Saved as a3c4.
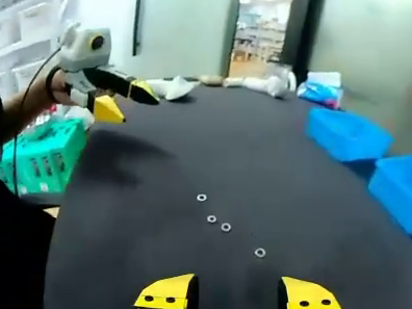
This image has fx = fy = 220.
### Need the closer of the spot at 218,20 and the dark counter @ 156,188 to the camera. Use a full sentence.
In the depth comparison of the spot at 218,20 and the dark counter @ 156,188, the closer one is the dark counter @ 156,188.

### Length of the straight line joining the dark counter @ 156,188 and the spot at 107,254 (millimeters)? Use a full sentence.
A straight line from the dark counter @ 156,188 to the spot at 107,254 would be 98 mm long.

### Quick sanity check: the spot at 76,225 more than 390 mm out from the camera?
No.

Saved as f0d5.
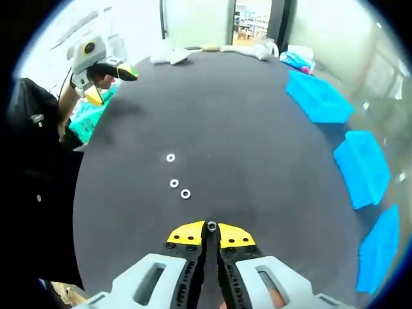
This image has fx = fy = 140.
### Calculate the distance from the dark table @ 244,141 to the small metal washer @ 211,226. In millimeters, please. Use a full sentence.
The Euclidean distance from the dark table @ 244,141 to the small metal washer @ 211,226 measures 110 mm.

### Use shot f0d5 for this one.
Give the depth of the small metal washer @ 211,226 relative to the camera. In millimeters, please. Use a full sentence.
The small metal washer @ 211,226 appears at a camera distance of 119 mm.

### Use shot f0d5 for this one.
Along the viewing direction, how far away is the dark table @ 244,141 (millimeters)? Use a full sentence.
In camera coordinates, the dark table @ 244,141 has a depth of 172 mm.

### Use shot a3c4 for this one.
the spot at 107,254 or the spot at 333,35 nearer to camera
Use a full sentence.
Measured from the camera, the closer of the spot at 107,254 and the spot at 333,35 is the spot at 107,254.

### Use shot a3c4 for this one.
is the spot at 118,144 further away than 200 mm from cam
Yes.

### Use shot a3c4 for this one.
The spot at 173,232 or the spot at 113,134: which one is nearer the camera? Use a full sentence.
In the comparison between the spot at 173,232 and the spot at 113,134, the closer to the camera is the spot at 173,232.

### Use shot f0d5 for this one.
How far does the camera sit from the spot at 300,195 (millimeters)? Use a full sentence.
The spot at 300,195 has a depth from the camera of 134 mm.

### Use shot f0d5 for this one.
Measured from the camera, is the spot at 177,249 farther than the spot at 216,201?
No.

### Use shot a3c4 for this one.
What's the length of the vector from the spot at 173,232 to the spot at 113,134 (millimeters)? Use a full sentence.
The 3D distance between the spot at 173,232 and the spot at 113,134 comes to 226 mm.

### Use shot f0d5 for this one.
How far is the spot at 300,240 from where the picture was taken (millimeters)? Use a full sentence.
Measured from the camera, the spot at 300,240 is 106 mm away.

